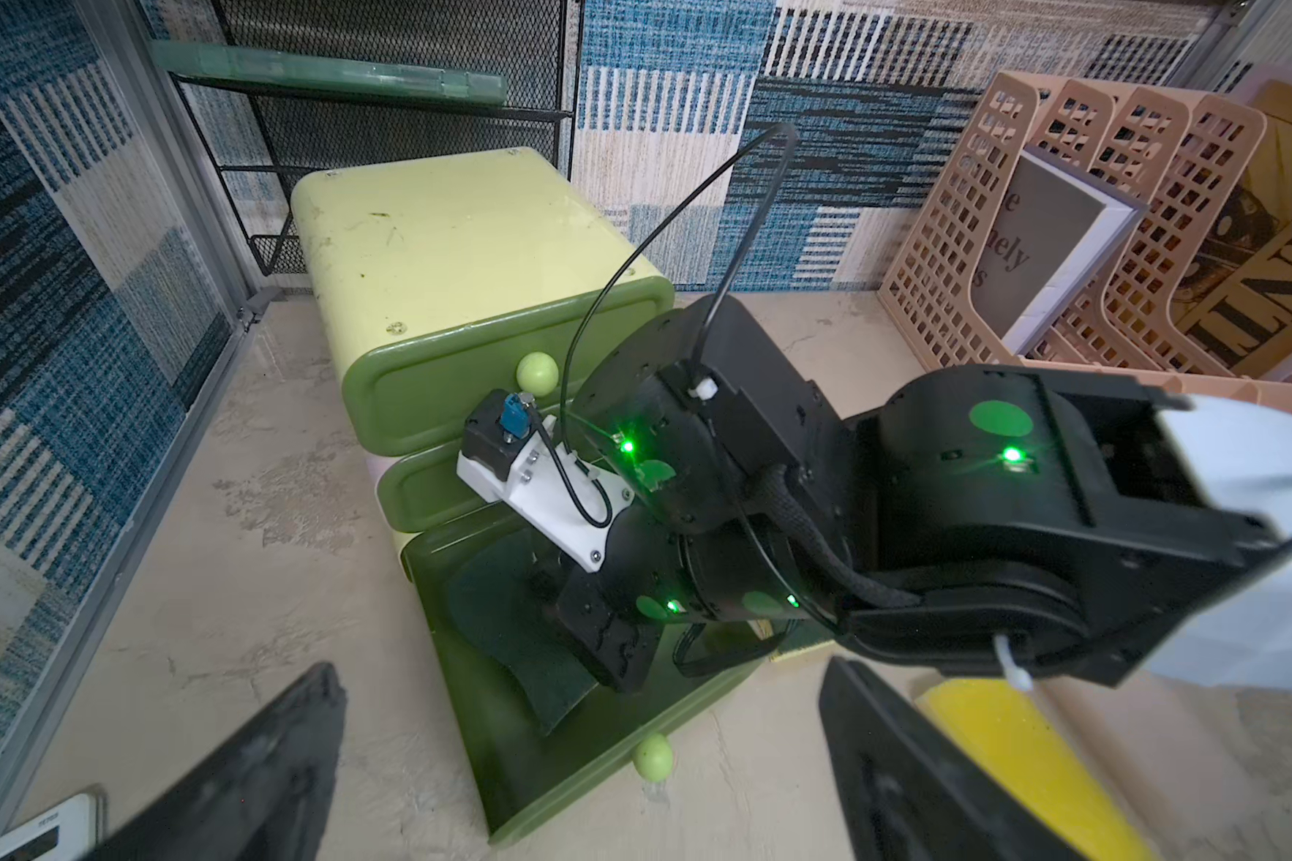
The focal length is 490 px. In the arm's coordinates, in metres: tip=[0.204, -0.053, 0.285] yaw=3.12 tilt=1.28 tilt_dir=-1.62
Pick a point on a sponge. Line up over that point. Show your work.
Sponge: pixel (504, 630)
Spot straight below the gripper: below the picture
Error right in the picture: about -0.041 m
Error up in the picture: about 0.117 m
Picture right, in the arm's axes = (cos(yaw), sin(yaw)) = (cos(3.12), sin(3.12)) = (-1.000, 0.022)
Picture up, in the arm's axes = (-sin(yaw), cos(yaw)) = (-0.022, -1.000)
Move = error right * picture right + error up * picture up = -0.041 * (-1.000, 0.022) + 0.117 * (-0.022, -1.000) = (0.038, -0.118) m
New position = tip + move = (0.204, -0.053) + (0.038, -0.118) = (0.242, -0.171) m
Distance to move = sqrt(0.038^2 + (-0.118)^2) = 0.124 m
Lined up before the move (within 0.02 m)? 0.124 >= 0.02, so no
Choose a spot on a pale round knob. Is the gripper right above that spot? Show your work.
Pale round knob: pixel (653, 756)
Spot straight below the gripper: below the picture
Error right in the picture: about 0.060 m
Error up in the picture: about 0.048 m
Picture right, in the arm's axes = (cos(yaw), sin(yaw)) = (cos(3.12), sin(3.12)) = (-1.000, 0.022)
Picture up, in the arm's axes = (-sin(yaw), cos(yaw)) = (-0.022, -1.000)
Move = error right * picture right + error up * picture up = 0.060 * (-1.000, 0.022) + 0.048 * (-0.022, -1.000) = (-0.061, -0.047) m
New position = tip + move = (0.204, -0.053) + (-0.061, -0.047) = (0.143, -0.100) m
Distance to move = sqrt((-0.061)^2 + (-0.047)^2) = 0.077 m
Lined up (within 0.02 m)? 0.077 >= 0.02, so no
